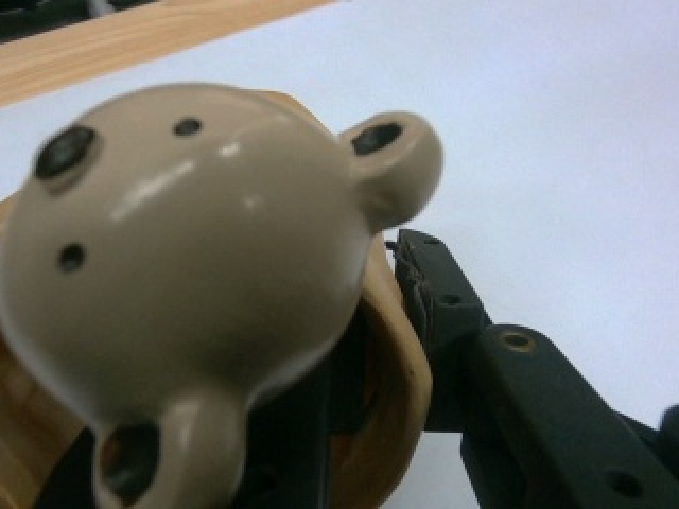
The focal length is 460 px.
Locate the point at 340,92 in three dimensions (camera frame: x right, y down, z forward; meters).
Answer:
(0.000, -0.077, 0.218)

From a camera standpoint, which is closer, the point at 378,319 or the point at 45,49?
the point at 378,319

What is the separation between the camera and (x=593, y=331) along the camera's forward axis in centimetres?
14.8

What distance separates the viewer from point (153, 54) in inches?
10.45

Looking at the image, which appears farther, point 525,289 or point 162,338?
point 525,289

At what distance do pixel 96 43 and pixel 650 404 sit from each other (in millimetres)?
324

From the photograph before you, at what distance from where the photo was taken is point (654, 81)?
224 millimetres

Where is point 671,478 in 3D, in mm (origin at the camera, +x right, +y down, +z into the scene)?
(34, 23, 48)

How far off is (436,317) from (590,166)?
15.0 cm

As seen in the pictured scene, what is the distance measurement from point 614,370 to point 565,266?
0.038 metres

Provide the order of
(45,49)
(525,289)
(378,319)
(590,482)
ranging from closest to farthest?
(590,482) → (378,319) → (525,289) → (45,49)

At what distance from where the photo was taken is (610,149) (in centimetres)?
19.6

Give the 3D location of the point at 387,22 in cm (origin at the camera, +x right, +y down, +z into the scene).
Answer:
(2.6, -12.7, 25.2)

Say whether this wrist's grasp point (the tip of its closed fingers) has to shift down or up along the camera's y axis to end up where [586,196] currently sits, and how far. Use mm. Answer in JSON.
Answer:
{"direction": "up", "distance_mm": 31}

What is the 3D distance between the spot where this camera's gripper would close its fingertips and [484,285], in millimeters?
61

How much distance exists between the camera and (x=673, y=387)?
138 mm

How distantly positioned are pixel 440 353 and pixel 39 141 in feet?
0.663

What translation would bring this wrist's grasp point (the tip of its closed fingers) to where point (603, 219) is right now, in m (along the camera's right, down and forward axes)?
(0.092, -0.021, 0.061)

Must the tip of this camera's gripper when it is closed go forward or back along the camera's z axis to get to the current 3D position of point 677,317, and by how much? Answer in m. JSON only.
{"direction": "forward", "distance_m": 0.038}

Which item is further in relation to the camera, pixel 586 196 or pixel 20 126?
pixel 20 126

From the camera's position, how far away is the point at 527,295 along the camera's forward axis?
15.6 cm

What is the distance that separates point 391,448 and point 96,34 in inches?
12.05

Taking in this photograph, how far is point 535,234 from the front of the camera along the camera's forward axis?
6.71 inches

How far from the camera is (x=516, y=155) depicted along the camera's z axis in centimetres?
19.4

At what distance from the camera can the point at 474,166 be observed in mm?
190

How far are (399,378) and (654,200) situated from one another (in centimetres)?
16.0

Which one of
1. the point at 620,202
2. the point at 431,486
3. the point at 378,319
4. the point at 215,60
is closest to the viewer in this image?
the point at 378,319
